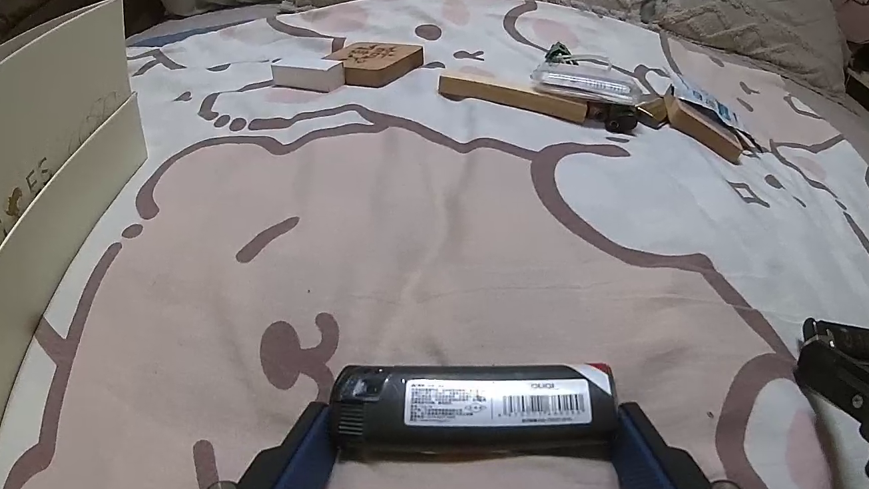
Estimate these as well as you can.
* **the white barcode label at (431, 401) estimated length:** 5.0 cm
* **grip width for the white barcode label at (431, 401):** 1.2 cm
